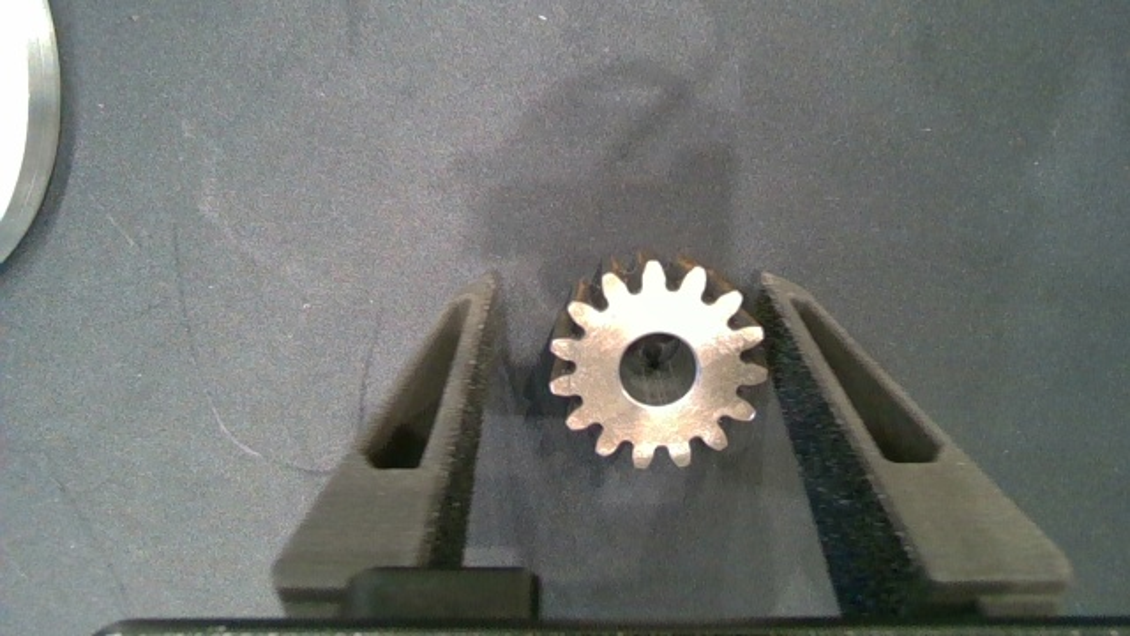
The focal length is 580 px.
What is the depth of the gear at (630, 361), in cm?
11.1
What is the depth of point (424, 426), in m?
0.087
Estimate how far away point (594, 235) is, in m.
0.131
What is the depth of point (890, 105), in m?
0.121
